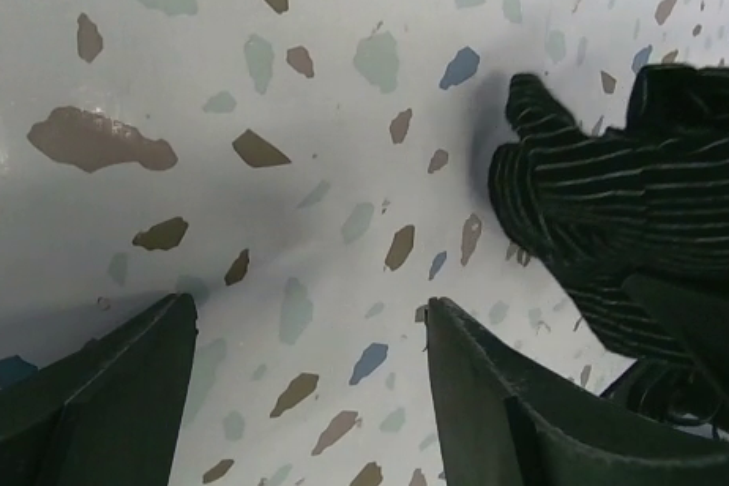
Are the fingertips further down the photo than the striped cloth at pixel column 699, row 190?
Yes.
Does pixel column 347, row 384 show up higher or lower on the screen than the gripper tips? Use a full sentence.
Pixel column 347, row 384 is lower in the picture.
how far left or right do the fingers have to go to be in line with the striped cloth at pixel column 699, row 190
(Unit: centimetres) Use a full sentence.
Laterally, the striped cloth at pixel column 699, row 190 lies away from the gripper tips by 10.1 cm to the right.
